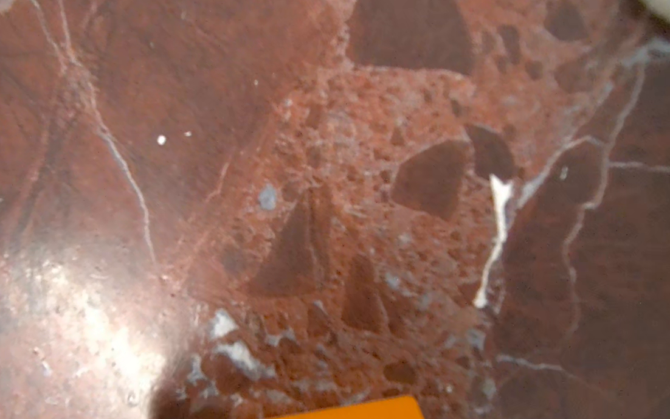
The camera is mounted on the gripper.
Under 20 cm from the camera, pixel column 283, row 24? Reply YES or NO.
YES.

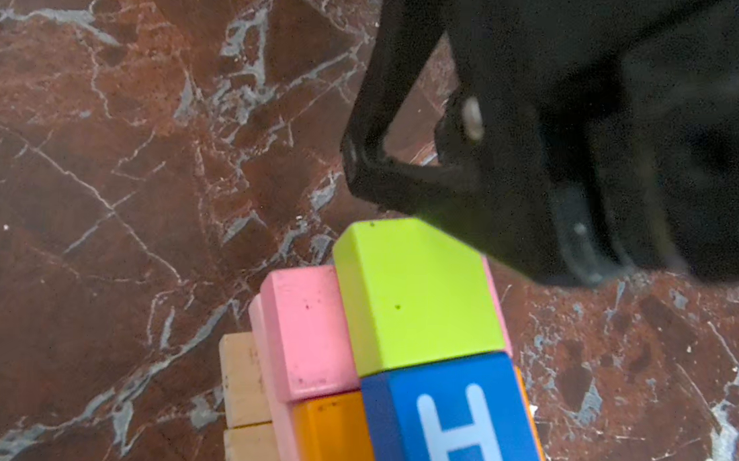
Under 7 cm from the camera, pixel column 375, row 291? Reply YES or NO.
NO.

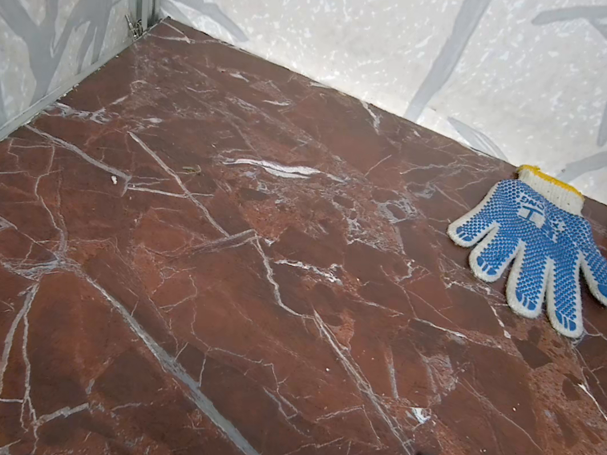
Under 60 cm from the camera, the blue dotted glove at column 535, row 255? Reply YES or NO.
YES.

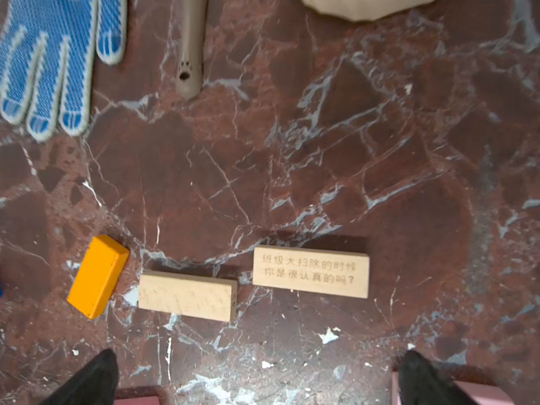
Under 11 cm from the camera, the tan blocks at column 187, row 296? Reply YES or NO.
NO.

